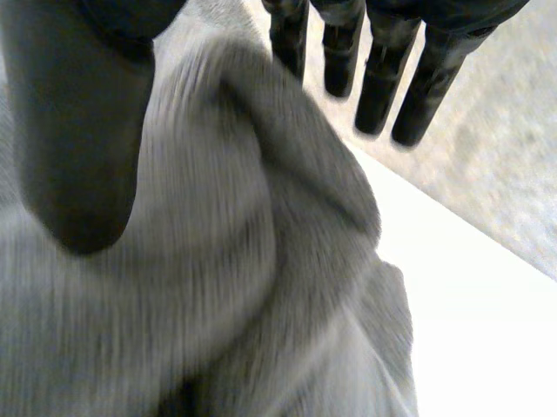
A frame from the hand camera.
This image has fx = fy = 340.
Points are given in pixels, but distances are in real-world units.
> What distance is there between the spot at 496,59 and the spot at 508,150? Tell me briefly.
I'd say 5.3 inches.
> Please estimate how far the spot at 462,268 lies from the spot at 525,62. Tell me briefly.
~12.3 inches
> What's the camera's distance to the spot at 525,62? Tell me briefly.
18.7 inches, roughly.
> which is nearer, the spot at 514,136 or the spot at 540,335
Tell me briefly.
The spot at 540,335 is in front.
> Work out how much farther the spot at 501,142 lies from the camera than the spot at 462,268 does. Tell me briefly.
By about 4.2 inches.
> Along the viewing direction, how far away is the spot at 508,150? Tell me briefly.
Estimated at 19.8 inches.
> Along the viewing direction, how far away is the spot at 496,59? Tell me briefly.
Around 19.4 inches.
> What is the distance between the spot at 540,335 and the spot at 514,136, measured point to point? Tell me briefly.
~11.4 inches
